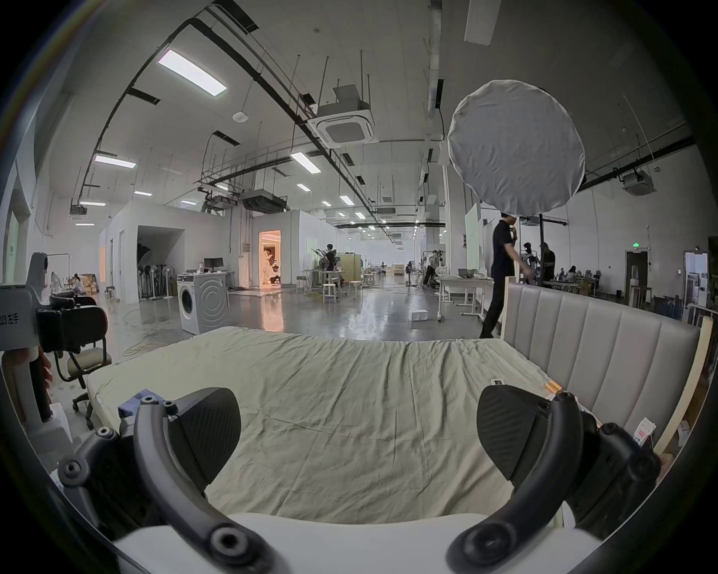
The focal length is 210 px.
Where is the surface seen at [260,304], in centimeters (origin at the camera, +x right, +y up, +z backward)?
(-249.5, -44.7, -500.3)

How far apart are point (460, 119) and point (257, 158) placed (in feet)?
25.41

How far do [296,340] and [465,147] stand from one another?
1552mm

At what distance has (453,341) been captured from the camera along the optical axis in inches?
45.17

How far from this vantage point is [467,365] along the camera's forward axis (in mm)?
831

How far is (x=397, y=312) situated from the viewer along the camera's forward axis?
13.699 feet

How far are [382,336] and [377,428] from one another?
2.32 meters

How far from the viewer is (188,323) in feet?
7.66

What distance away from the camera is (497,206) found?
1.13 meters

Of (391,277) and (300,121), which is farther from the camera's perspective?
(391,277)

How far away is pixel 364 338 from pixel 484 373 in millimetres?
2113

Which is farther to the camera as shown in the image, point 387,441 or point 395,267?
point 395,267

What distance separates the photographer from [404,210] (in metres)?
8.02

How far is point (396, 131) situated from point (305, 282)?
5.79 meters

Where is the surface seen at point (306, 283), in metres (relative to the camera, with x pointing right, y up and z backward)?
(-1.778, 0.135, -6.949)

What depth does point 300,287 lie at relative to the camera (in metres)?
7.08

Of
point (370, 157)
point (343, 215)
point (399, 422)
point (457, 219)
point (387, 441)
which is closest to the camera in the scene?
point (387, 441)

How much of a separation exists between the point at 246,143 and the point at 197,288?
602.9cm

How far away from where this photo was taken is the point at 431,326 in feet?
10.26

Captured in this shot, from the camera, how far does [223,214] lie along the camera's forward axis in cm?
718.7

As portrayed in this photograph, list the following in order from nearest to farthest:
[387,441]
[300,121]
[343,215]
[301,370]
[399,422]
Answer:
[387,441] < [399,422] < [301,370] < [300,121] < [343,215]

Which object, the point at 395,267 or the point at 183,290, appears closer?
the point at 183,290

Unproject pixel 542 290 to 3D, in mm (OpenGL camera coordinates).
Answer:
(831, -17, -726)
